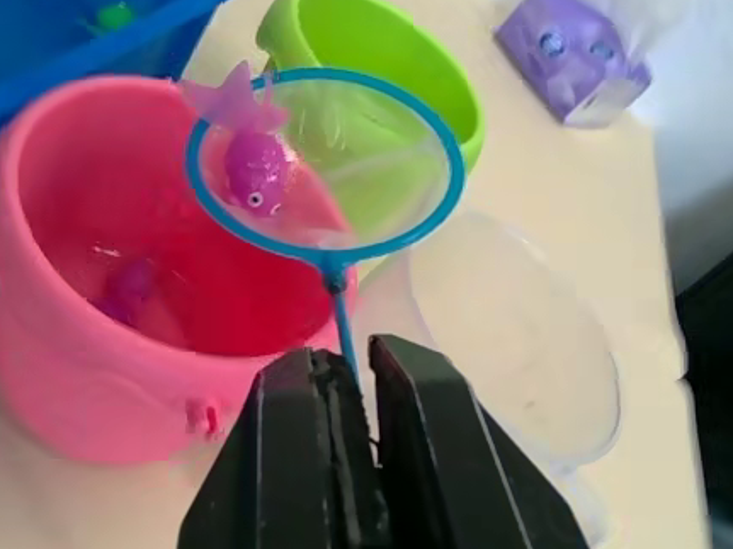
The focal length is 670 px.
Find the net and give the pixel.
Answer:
[322,174]

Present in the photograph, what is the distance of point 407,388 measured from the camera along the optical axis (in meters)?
0.074

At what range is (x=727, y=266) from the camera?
2.930ft

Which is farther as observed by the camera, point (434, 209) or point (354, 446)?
point (434, 209)

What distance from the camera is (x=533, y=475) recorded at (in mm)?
66

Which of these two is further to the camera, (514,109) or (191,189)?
(514,109)

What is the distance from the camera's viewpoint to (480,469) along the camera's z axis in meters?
0.063

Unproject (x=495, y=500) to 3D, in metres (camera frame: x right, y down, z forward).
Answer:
(0.012, 0.021, 0.061)

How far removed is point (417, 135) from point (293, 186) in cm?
3.8

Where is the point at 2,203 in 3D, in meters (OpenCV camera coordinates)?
(-0.092, -0.018, 0.162)

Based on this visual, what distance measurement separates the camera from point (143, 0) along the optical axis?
0.333 meters

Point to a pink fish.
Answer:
[255, 164]

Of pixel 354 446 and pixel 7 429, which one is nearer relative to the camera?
pixel 354 446

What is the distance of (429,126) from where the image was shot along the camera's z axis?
0.195m

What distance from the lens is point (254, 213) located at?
0.609ft

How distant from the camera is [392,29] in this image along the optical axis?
33.8 cm

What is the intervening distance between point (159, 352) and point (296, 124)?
75mm

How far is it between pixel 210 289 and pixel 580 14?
0.597 m

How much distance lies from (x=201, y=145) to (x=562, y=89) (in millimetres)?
590
